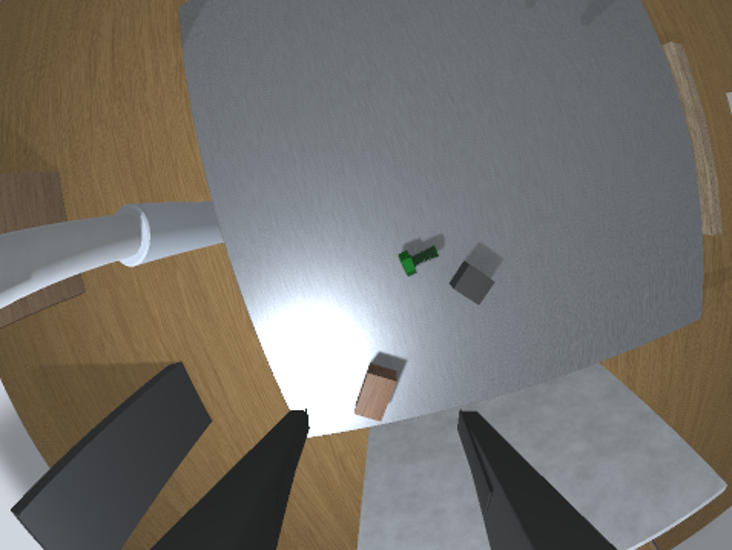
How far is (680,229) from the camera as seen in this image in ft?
1.09

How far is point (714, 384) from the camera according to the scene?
1.27 m

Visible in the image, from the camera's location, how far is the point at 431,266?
1.246 feet

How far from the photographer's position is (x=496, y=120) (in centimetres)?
33.9

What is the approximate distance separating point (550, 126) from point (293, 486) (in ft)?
6.66

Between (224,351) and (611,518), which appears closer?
(611,518)

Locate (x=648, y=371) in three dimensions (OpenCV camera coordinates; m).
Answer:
(1.606, 0.507, 1.308)

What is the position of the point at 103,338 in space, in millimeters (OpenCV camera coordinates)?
(-1627, 339, 1540)

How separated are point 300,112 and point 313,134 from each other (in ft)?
0.11

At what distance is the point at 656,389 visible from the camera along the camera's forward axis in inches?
52.12

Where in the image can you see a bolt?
(416, 258)

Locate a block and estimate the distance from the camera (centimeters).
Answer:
(471, 283), 35.0 centimeters

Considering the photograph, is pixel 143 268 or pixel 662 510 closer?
pixel 662 510

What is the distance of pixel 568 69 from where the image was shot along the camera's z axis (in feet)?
1.03

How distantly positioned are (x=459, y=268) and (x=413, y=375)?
0.498 ft

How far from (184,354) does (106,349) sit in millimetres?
675

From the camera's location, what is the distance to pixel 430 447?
725 mm

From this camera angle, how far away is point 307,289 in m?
0.40

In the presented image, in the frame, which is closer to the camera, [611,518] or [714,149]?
[611,518]
